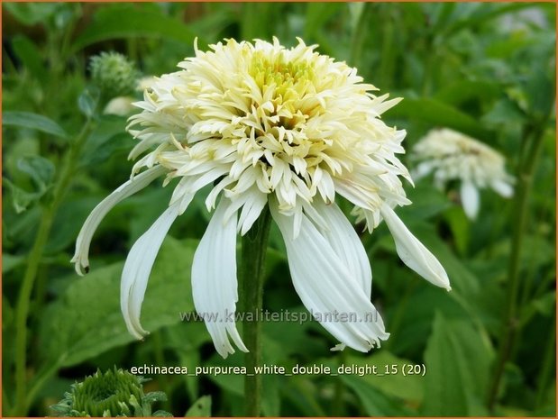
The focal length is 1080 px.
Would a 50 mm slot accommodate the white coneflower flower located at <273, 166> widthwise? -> Nope
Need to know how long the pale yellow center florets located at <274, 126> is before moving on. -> Approximately 53 mm.
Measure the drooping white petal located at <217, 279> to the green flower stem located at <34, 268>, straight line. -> I'd say 87 mm.
